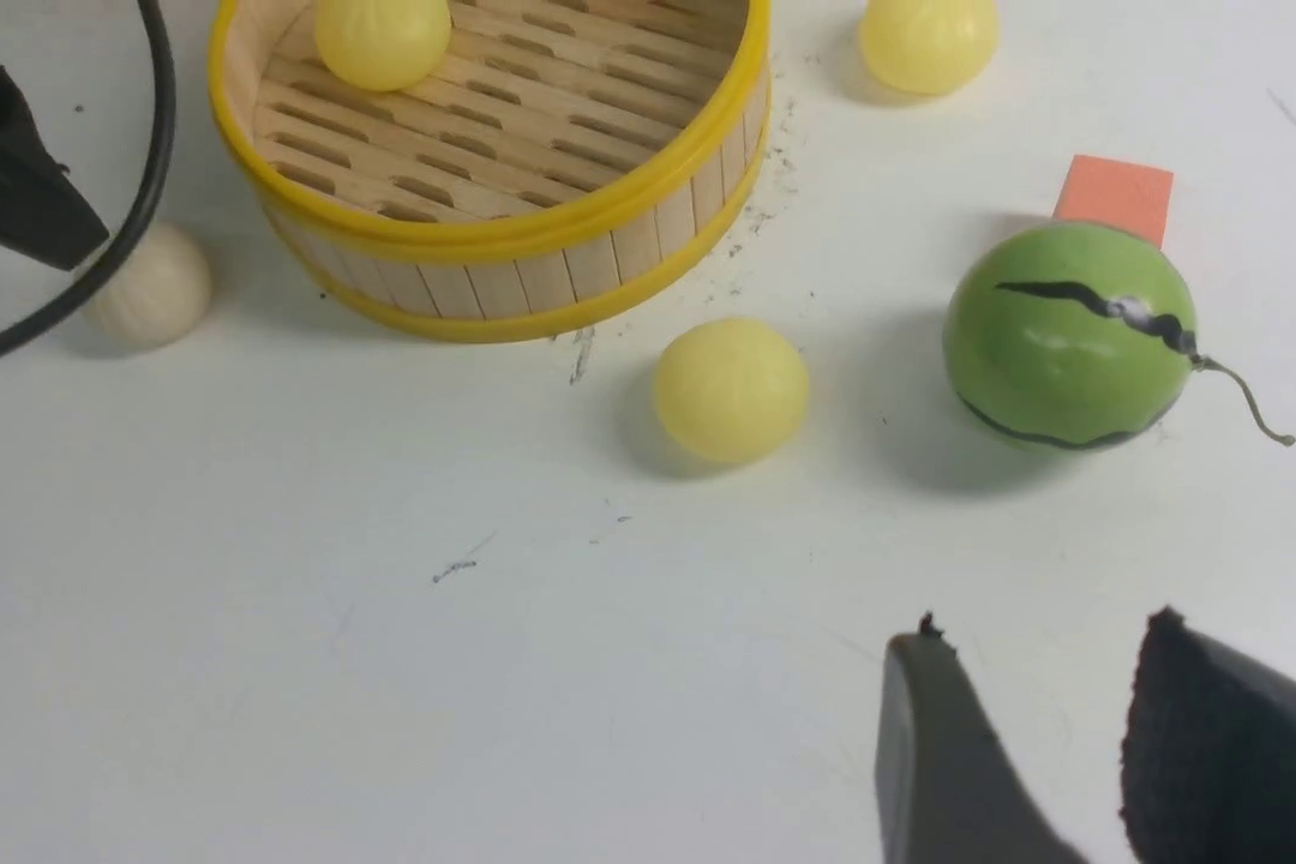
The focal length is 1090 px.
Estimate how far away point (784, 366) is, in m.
0.371
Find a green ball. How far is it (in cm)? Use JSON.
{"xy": [1072, 319], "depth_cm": 32.2}
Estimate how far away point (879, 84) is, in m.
0.466
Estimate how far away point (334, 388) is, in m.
0.428
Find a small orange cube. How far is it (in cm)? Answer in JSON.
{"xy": [1114, 193], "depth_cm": 39.1}
